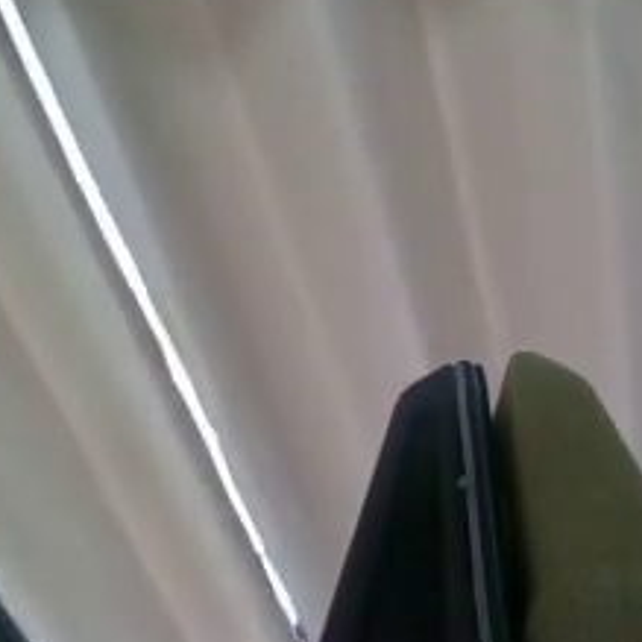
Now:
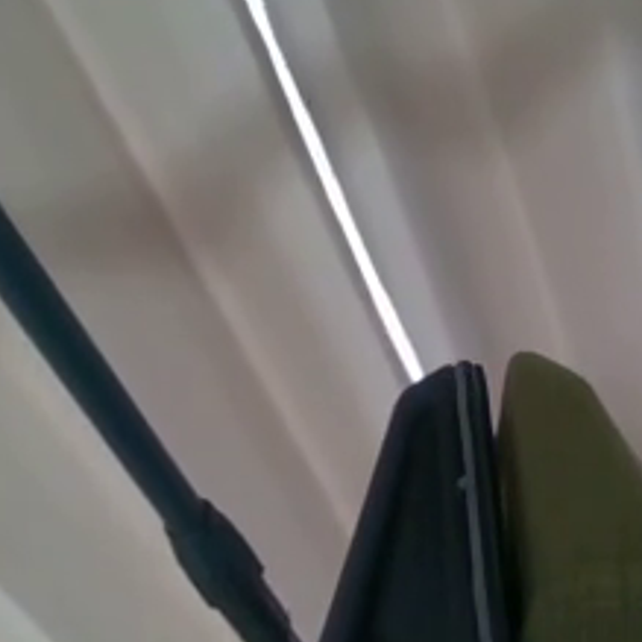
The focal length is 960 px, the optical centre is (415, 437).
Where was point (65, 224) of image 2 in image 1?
out of view
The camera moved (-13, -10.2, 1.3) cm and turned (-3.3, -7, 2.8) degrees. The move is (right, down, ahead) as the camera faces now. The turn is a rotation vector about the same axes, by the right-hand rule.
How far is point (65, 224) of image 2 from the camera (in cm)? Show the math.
In image 1: out of view, so can't triangulate
Depth ~ 62.5 cm
